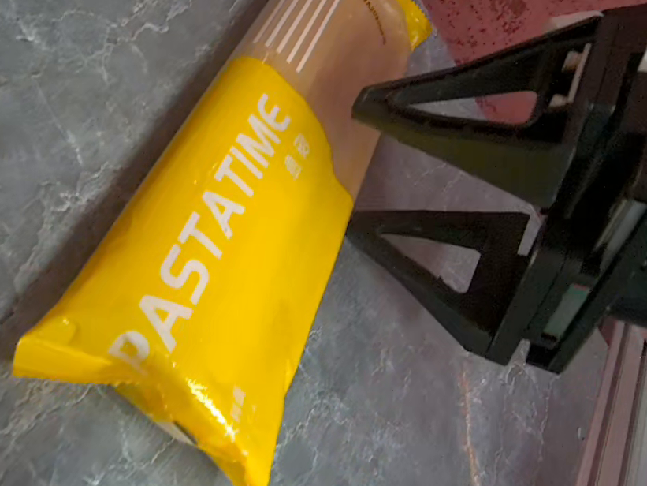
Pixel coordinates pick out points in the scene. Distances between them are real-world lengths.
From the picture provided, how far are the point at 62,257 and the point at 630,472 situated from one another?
0.422 m

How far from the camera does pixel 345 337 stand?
0.252 metres

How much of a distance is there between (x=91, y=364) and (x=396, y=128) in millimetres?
138

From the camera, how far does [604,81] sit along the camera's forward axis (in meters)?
0.195

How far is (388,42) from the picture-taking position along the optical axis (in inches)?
12.76

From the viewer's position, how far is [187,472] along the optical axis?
0.167 metres

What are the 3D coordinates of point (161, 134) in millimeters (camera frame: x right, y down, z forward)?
(-65, -40, 209)

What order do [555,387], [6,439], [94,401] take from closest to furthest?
[6,439]
[94,401]
[555,387]

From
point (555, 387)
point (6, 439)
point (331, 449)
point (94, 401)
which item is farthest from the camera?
point (555, 387)

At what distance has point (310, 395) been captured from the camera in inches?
8.75

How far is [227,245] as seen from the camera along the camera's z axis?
6.99 inches

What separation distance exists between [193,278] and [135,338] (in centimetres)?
2.9

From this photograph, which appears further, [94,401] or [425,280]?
[425,280]

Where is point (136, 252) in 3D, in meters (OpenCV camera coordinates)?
(-0.056, 0.003, 0.153)

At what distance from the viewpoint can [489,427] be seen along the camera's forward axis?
0.317 meters

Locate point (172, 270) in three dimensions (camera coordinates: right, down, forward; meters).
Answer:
(-0.046, 0.008, 0.157)

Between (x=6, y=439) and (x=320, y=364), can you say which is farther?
(x=320, y=364)

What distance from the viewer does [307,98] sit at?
24.3cm

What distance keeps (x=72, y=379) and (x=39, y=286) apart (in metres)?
0.033

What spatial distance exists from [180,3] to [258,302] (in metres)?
0.142

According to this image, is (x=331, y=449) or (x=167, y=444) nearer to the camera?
(x=167, y=444)

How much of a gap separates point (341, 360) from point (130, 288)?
122 millimetres

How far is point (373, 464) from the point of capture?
0.237 metres
